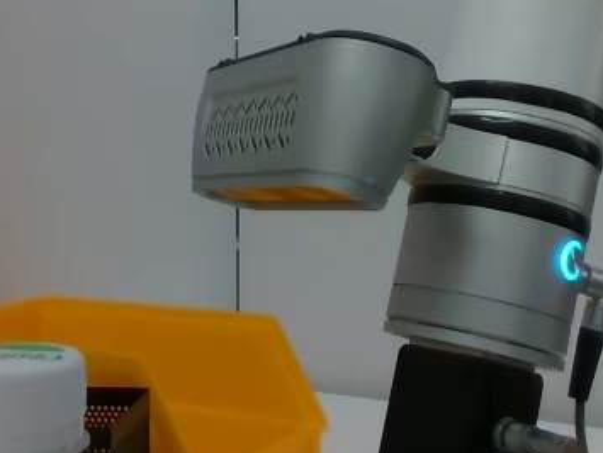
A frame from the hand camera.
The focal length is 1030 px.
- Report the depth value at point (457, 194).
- 14.5 in from the camera.
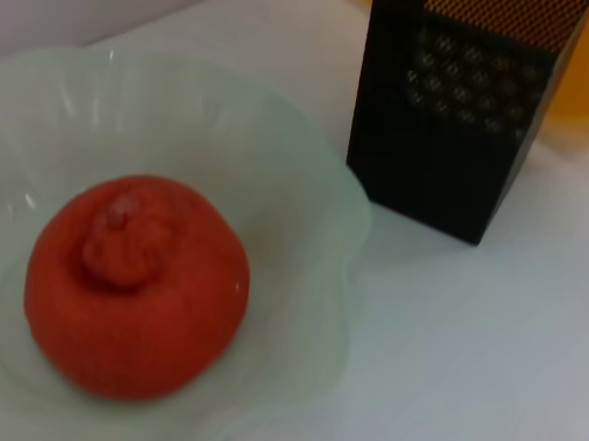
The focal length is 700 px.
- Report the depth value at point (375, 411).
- 11.5 in from the camera.
